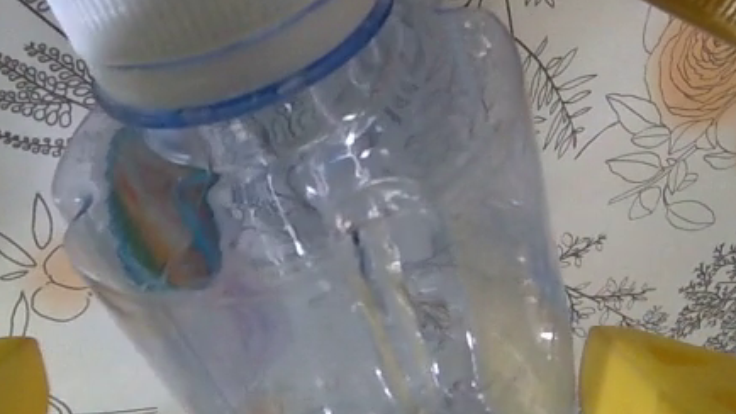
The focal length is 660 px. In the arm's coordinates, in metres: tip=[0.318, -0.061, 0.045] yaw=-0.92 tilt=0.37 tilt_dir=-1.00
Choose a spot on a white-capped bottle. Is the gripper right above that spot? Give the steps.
White-capped bottle: pixel (324, 224)
Where the gripper would land: (282, 315)
Gap right in the picture ≈ 0.006 m
Gap up in the picture ≈ 0.017 m
Picture right, in the arm's axes = (cos(yaw), sin(yaw)) = (cos(-0.92), sin(-0.92)) = (0.606, -0.796)
Picture up, in the arm's axes = (-sin(yaw), cos(yaw)) = (0.796, 0.606)
Move = gap right · picture right + gap up · picture up = 0.006 · (0.606, -0.796) + 0.017 · (0.796, 0.606) = (0.017, 0.006) m
Target = tip + move = (0.318, -0.061) + (0.017, 0.006) = (0.335, -0.055) m
Distance to move = √(0.017² + 0.006²) = 0.018 m
Lined up (within 0.02 m)? 0.018 < 0.02, so yes
